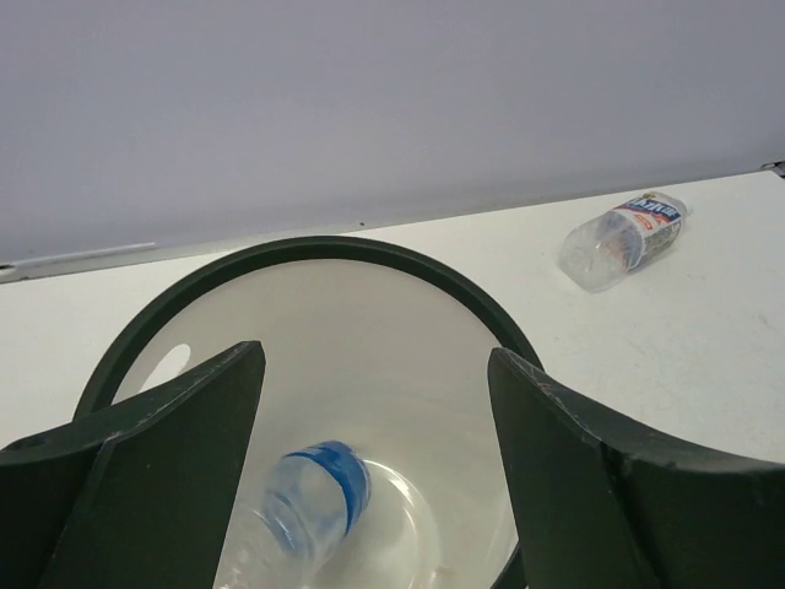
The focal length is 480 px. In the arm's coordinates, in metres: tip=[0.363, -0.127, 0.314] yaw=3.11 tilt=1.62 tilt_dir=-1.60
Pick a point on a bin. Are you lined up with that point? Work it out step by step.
Bin: pixel (333, 243)
Where the gripper would land, going straight down: (368, 578)
Offset right in the image ≈ -0.024 m
Offset up in the image ≈ 0.103 m
Image right, in the arm's axes = (cos(yaw), sin(yaw)) = (cos(3.11), sin(3.11)) = (-1.000, 0.032)
Image up, in the arm's axes = (-sin(yaw), cos(yaw)) = (-0.032, -1.000)
Move = offset right × image right + offset up × image up = -0.024 × (-1.000, 0.032) + 0.103 × (-0.032, -1.000) = (0.021, -0.104) m
New position = tip + move = (0.363, -0.127) + (0.021, -0.104) = (0.384, -0.231) m
Length of the move = √(0.021² + (-0.104)²) = 0.106 m
Lined up (within 0.02 m)? 0.106 ≥ 0.02, so no
